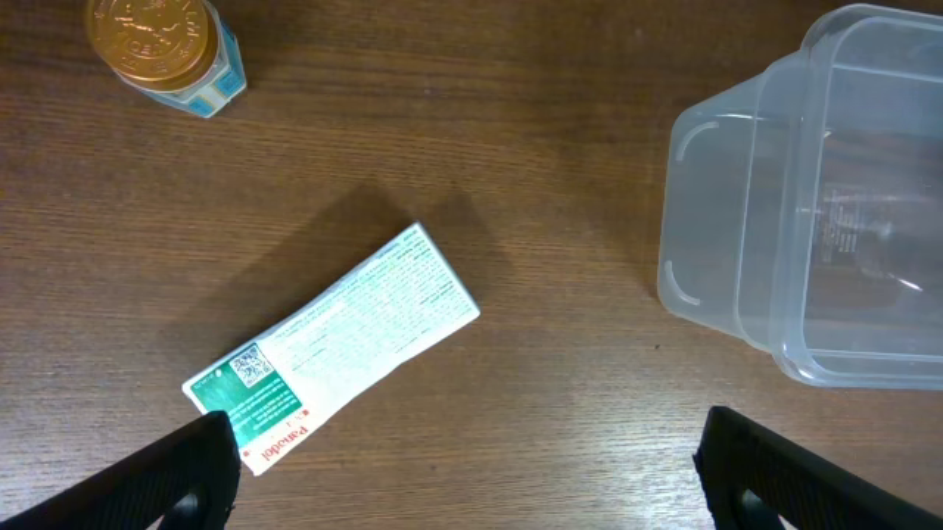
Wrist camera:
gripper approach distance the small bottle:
11 cm.
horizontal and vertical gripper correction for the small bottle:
11 cm to the left; 7 cm up.
